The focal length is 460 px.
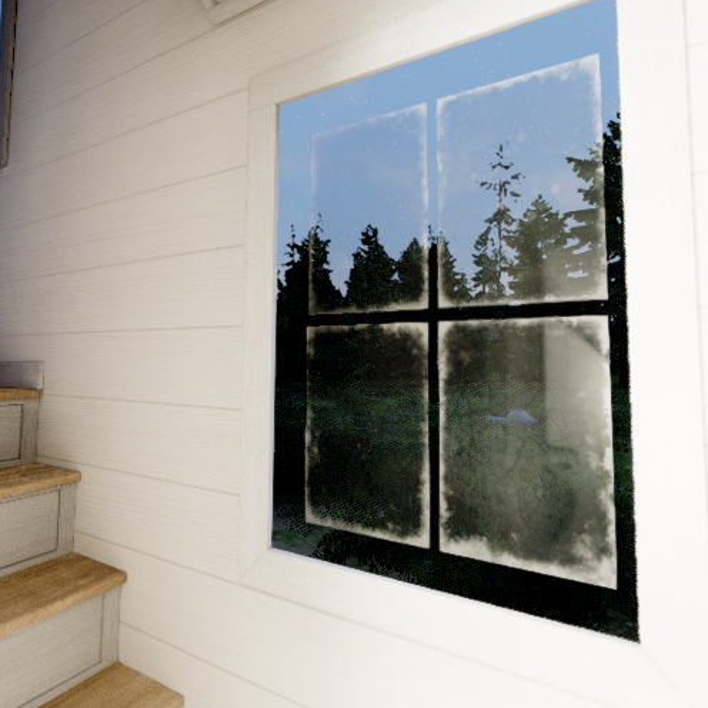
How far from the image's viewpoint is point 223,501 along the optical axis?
4.15 ft

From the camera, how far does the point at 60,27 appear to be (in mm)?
1786

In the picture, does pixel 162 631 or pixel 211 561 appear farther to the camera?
pixel 162 631

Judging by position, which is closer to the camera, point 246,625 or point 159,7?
point 246,625

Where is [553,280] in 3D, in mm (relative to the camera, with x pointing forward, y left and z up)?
(49669, -22642, 8462)

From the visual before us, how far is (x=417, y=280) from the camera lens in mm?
57286

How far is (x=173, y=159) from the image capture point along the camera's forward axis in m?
1.40

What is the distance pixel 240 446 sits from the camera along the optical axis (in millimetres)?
1208

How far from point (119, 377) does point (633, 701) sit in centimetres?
151

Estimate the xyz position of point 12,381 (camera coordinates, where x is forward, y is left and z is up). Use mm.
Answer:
(1864, 1297, -95)

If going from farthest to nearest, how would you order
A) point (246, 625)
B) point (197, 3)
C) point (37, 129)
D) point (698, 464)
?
point (37, 129)
point (197, 3)
point (246, 625)
point (698, 464)

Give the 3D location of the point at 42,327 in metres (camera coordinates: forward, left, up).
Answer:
(1.79, 1.15, 0.11)

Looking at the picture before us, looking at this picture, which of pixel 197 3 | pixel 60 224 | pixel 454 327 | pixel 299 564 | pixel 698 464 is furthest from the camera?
pixel 454 327

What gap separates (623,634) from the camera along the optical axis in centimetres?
471

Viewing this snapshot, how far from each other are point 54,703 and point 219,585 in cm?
54

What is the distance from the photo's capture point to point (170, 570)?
1.37 meters

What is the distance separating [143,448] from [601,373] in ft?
228

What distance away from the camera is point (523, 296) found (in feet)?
166

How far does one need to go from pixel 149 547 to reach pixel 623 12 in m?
1.72

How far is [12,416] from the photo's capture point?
1.73 m

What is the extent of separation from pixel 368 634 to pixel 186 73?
1.59 metres

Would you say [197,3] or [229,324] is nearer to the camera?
[229,324]

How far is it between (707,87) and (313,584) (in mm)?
1230
